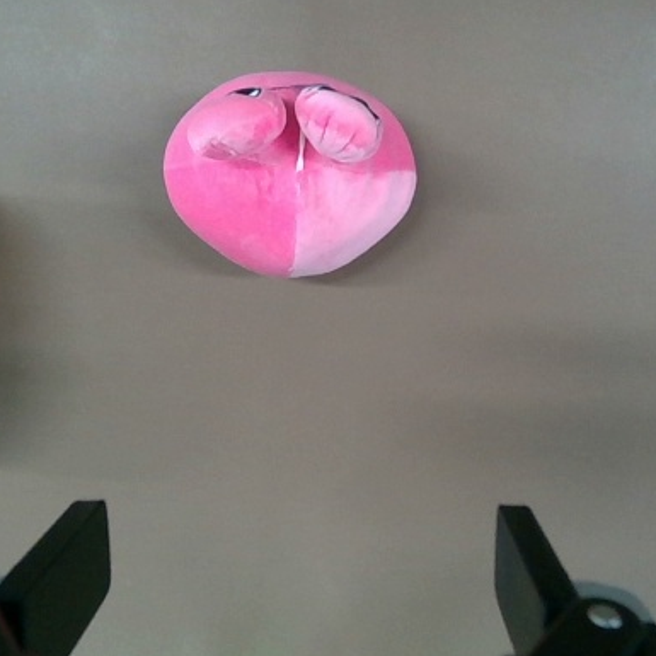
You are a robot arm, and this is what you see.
Q: Relative to the gripper, is the toy at pixel x=288, y=176 on the left?
A: Yes.
Q: Is the gripper going to be short of the toy at pixel x=288, y=176 even after moving 100 mm in the direction it points?
A: Yes.
Q: Tell me the up/down offset of the toy at pixel x=288, y=176 relative to the end effector's line of sight in the wrist image. Give it in millimeters.
A: 97 mm up.
